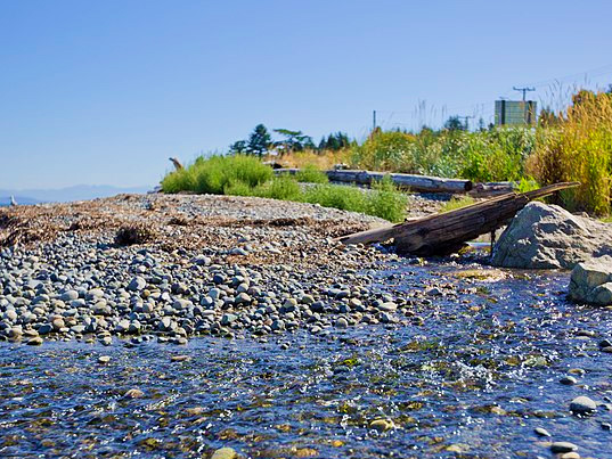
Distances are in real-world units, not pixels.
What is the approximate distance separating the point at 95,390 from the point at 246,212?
7401mm

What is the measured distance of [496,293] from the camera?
206 inches

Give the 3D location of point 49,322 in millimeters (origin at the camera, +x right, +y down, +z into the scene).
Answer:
(-1762, 643, 4517)

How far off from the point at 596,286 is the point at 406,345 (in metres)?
1.85

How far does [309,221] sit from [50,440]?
6.51m

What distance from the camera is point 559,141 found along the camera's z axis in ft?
34.0

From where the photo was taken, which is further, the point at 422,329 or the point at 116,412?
the point at 422,329

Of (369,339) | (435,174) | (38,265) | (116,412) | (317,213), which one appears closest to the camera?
(116,412)

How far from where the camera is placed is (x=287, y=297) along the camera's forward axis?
4.97 metres

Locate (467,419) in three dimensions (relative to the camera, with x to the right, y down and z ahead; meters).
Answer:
(0.67, 0.79, 2.67)

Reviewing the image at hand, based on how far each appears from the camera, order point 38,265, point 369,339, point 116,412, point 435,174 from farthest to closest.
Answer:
point 435,174, point 38,265, point 369,339, point 116,412

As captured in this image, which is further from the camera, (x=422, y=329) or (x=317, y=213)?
(x=317, y=213)

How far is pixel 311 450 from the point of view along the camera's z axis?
8.04 feet

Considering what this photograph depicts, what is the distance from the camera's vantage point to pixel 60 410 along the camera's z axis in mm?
2938

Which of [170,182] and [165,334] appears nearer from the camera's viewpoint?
[165,334]

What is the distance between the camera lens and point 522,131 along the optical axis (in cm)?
1427

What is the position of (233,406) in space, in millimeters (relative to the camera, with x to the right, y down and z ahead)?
(-327, 794, 2923)

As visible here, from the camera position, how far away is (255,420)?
2747 mm

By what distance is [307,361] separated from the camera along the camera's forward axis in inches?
140

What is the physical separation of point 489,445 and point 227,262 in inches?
164

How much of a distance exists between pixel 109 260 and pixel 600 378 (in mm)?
4789

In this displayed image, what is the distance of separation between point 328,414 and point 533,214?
4520 mm

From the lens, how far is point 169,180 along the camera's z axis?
17.4m
